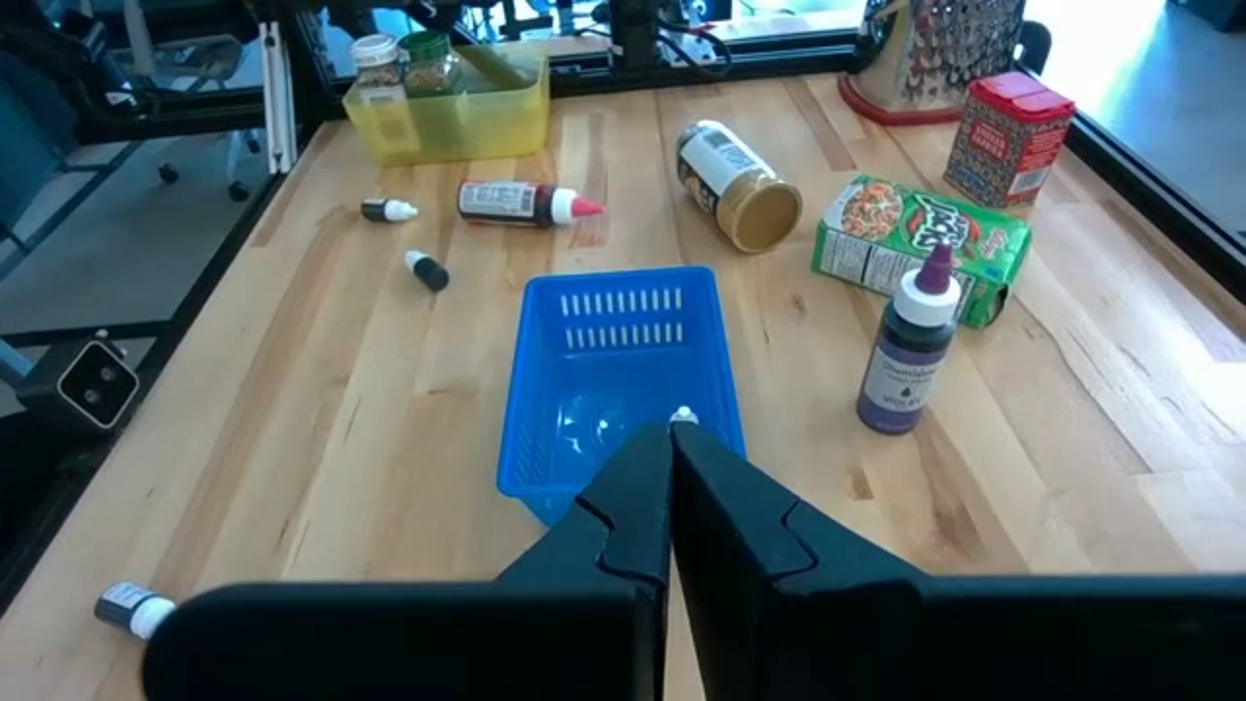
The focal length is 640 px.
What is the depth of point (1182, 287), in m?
0.416
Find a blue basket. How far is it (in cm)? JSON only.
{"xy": [620, 347], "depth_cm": 41.2}
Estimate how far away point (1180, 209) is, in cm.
44.8
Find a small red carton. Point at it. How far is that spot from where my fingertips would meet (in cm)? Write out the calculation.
Where the fingertips would meet: at (680, 454), depth ≈ 10.9 cm
Small red carton: at (1015, 123), depth ≈ 44.9 cm
Forward = object depth - fingertip depth = 44.9 - 10.9 = 34.0 cm
Right of the fingertips ≈ 27.4 cm
Down from the fingertips ≈ -17.8 cm
Straight-line distance = sqrt(forward^2 + right^2 + down^2) = sqrt(34.0^2 + 27.4^2 + (-17.8)^2) = 47.2 cm
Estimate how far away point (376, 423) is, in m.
0.390
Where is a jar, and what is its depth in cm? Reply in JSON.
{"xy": [374, 49], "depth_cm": 55.1}
